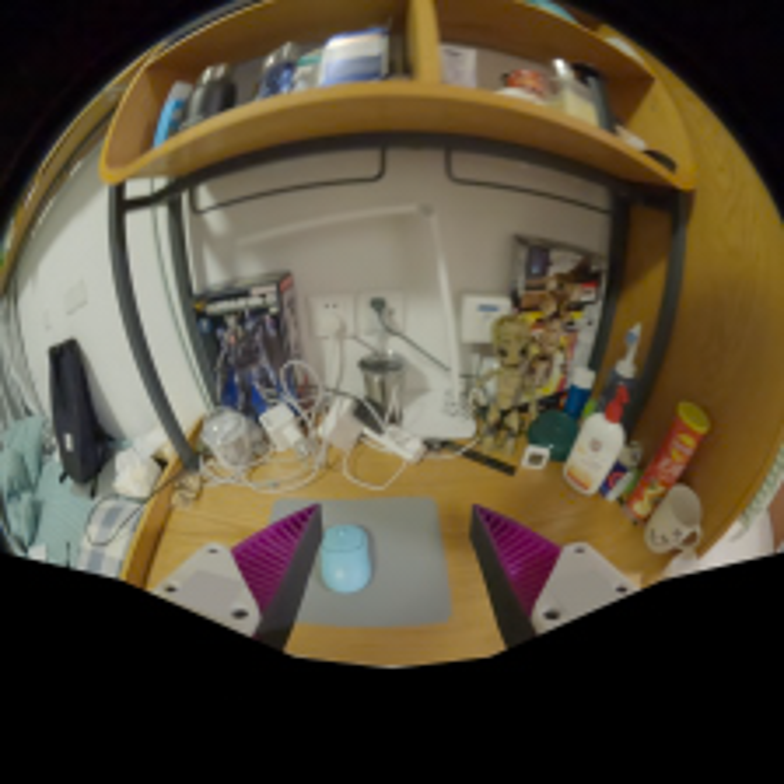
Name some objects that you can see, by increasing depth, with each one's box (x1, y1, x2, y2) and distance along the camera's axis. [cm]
- gray mat: [273, 497, 452, 626], 34.2 cm
- light blue cup: [322, 525, 371, 595], 36.1 cm
- white pump bottle: [564, 385, 630, 497], 38.2 cm
- model kit box: [511, 238, 606, 410], 47.1 cm
- clear plastic container: [203, 410, 252, 469], 48.4 cm
- model kit box: [192, 273, 301, 416], 49.8 cm
- white power strip: [364, 424, 427, 462], 51.7 cm
- metal cup: [360, 354, 406, 424], 54.1 cm

